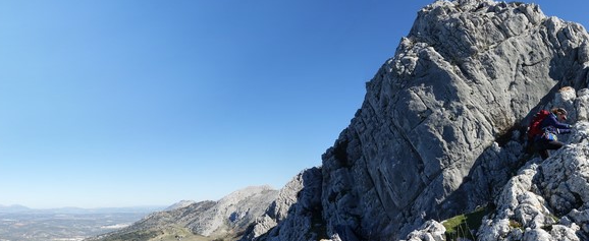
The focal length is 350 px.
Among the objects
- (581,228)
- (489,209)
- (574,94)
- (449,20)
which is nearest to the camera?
(581,228)

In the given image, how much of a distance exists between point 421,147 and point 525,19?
24.3 meters

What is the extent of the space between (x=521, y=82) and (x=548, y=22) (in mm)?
10591

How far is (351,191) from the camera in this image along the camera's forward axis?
4898 cm

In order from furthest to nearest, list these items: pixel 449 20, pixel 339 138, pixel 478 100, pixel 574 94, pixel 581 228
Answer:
pixel 339 138
pixel 449 20
pixel 478 100
pixel 574 94
pixel 581 228

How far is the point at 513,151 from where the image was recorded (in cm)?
3403

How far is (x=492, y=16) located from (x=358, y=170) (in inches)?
1115

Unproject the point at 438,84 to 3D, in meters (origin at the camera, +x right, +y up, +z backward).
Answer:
(17.91, 4.37, -41.32)

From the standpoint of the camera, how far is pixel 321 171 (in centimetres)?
6157

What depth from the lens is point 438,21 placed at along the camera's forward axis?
1897 inches

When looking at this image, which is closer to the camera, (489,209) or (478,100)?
(489,209)

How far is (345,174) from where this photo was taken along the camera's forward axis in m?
51.3

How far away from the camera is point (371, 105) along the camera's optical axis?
50.3 m

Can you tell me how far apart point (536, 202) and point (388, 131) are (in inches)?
1133

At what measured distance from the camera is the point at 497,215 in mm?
15228

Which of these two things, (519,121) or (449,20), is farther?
(449,20)

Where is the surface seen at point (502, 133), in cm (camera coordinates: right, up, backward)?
(2350, -151, -3705)

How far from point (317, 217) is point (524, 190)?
3848 centimetres

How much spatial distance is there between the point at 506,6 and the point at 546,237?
4547 centimetres

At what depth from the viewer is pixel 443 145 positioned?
37.3 metres

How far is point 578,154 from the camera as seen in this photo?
16.5m

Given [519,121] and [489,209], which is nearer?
[489,209]

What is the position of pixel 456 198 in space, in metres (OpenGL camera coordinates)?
(16.69, -8.05, -34.46)
